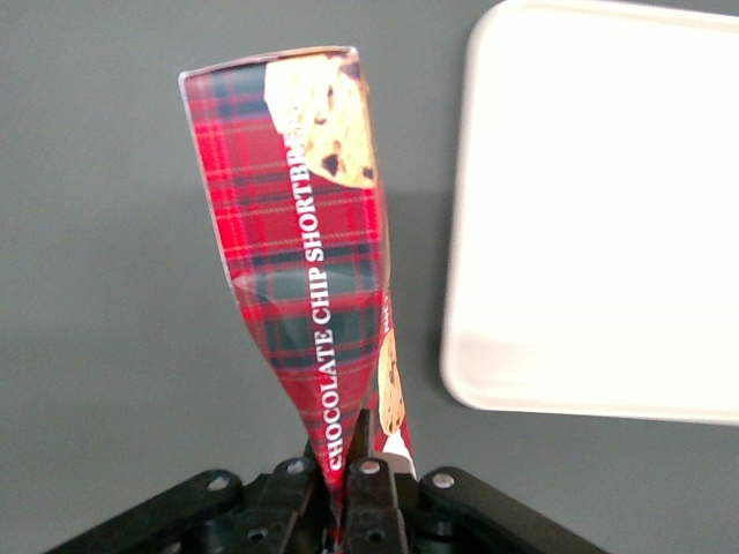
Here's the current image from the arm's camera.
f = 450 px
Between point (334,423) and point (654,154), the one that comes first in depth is point (334,423).
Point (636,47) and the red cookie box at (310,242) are 27.7 centimetres apart.
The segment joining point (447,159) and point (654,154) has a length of 13.5 centimetres.
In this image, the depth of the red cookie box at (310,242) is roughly 11.1 centimetres.
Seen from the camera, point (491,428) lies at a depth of 31.4 centimetres.
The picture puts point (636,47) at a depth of 27.4 centimetres.
